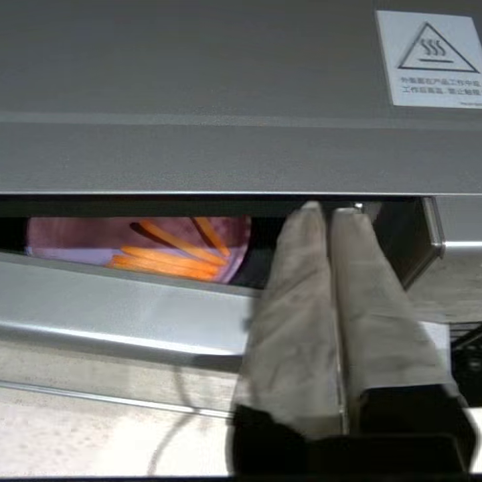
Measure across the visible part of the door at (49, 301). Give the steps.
True size ≈ 3.3 cm
Opposite edges: (43, 344), (54, 268)
Apparent size = √((54 - 43)² + (344 - 268)²) = 77 px
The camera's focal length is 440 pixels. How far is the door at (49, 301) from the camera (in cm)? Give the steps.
Depth = focal length · true size / apparent size = 440 · 3.3 / 77 = 18.9 cm
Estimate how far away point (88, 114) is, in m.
0.224
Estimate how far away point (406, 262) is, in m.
0.232
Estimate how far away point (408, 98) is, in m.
0.241
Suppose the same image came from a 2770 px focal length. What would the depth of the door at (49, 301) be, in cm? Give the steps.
Depth = focal length · true size / apparent size = 2770 · 3.3 / 77 = 118.7 cm
